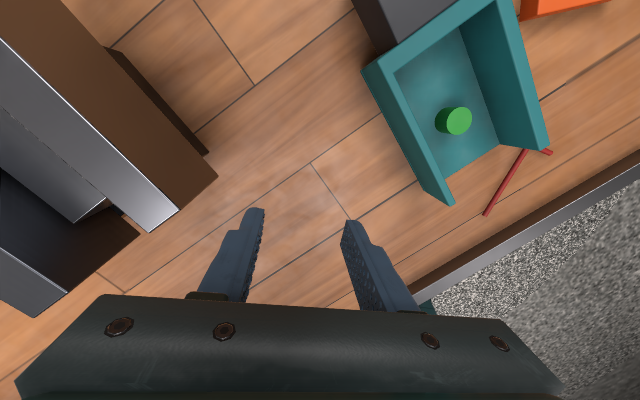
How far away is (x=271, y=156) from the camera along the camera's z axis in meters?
0.331

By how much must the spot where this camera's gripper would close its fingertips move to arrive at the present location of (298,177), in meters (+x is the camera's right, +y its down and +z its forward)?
(-0.021, -0.051, 0.194)

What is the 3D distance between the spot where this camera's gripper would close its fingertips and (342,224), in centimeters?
23.5

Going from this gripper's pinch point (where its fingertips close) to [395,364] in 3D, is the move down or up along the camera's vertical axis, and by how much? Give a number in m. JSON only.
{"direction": "down", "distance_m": 0.019}

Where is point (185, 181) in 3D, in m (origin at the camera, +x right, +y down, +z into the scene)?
(-0.119, -0.016, 0.209)

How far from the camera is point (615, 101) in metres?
0.354

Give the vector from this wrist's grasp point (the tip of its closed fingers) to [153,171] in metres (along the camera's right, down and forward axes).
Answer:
(-0.117, -0.039, 0.028)

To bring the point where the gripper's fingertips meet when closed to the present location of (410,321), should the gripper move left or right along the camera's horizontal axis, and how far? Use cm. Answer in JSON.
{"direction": "right", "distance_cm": 3.5}

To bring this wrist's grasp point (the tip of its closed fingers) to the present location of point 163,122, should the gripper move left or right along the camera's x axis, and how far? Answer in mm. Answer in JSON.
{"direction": "left", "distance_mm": 146}

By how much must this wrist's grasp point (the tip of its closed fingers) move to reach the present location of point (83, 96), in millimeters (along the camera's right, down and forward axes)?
(-153, -89, 11)

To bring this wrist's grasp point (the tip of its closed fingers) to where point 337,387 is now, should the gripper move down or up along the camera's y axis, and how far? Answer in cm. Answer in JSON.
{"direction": "down", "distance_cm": 1.9}

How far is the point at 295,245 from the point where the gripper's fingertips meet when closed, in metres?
0.243

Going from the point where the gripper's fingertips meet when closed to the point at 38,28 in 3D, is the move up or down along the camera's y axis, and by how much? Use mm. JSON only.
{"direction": "up", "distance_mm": 137}

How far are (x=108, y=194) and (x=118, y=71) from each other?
130 millimetres

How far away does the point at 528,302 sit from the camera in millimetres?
1746

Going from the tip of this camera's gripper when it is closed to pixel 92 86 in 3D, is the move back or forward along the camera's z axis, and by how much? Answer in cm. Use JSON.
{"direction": "forward", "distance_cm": 2.5}

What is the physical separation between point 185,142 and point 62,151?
0.333 feet

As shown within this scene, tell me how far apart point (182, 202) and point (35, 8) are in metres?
0.174

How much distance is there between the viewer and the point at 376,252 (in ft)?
0.390

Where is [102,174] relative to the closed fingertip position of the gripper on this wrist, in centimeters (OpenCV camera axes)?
(-14.3, -3.6, 1.5)
